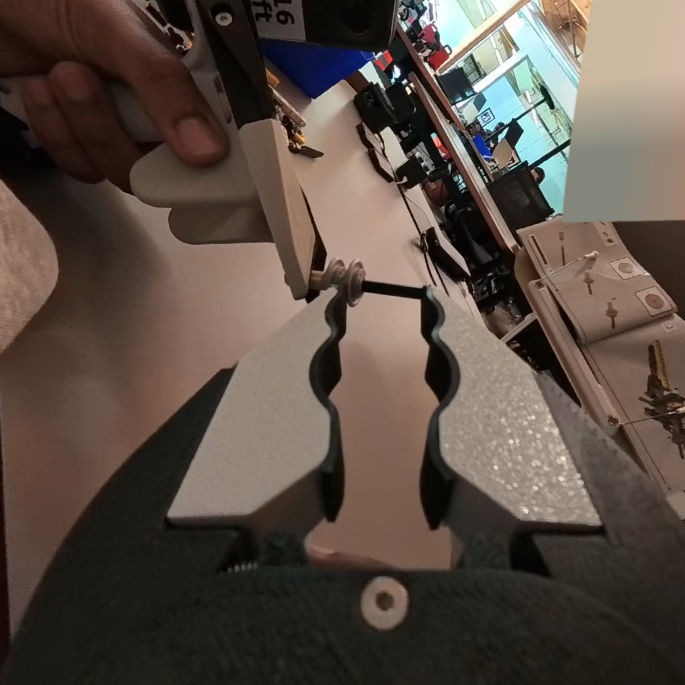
- What distance separates the open instruction booklet located at <634, 343> from the camera in m? Just the number.
= 0.458
- In terms of depth, which comes first from the camera: point <639, 259> or point <423, 178>?
= point <639, 259>
- How far from the camera would you say point <422, 137> is in m? Just the number.
= 2.273
- need distance the open instruction booklet located at <634, 343> to point <656, 351>
Give it in m. Just the number.
= 0.025
- distance camera point <549, 482>
Give it in m. Just the number.
= 0.066
- Does point <574, 249> appear deeper in the image than point <405, 472>? (yes/no)
= yes
- What depth would a depth sensor at the camera report for point <656, 351> in m? Just the number.
= 0.449
